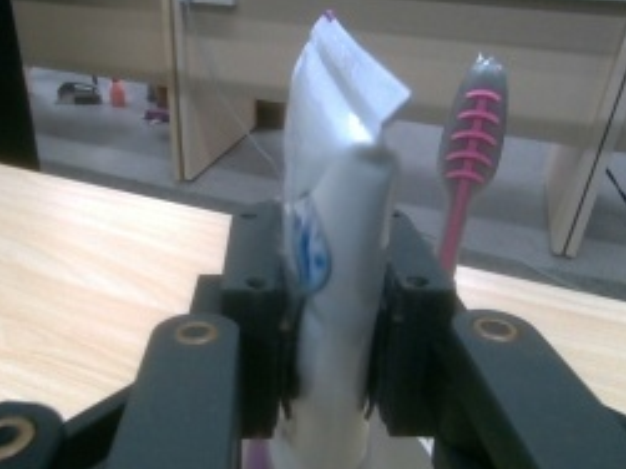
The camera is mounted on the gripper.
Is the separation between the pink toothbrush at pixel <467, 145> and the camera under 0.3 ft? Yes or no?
No
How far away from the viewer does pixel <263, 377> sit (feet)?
0.3 ft
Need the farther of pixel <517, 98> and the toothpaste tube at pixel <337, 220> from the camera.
Pixel <517, 98>
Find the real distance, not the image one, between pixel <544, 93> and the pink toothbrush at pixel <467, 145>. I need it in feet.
4.6 ft
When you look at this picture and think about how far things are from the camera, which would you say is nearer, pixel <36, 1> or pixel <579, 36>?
Pixel <579, 36>
